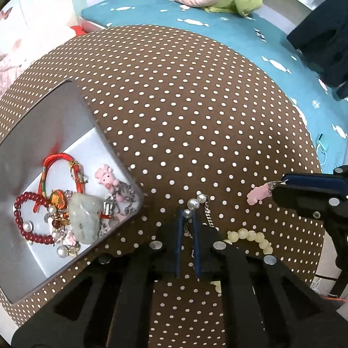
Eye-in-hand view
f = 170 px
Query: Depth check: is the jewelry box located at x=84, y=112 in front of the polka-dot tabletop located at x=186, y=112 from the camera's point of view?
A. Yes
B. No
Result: A
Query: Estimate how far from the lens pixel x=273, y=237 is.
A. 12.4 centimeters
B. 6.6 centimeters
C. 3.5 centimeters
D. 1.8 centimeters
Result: A
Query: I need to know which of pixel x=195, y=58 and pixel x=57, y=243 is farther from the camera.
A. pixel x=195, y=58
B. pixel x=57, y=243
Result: A
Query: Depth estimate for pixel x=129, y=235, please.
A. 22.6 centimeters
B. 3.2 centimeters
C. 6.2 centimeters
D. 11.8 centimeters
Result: D
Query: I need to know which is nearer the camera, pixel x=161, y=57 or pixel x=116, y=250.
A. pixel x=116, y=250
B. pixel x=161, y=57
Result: A
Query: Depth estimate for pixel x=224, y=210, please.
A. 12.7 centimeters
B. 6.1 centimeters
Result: A
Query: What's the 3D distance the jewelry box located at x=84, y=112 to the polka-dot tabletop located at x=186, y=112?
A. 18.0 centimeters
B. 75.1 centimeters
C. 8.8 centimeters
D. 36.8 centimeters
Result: C
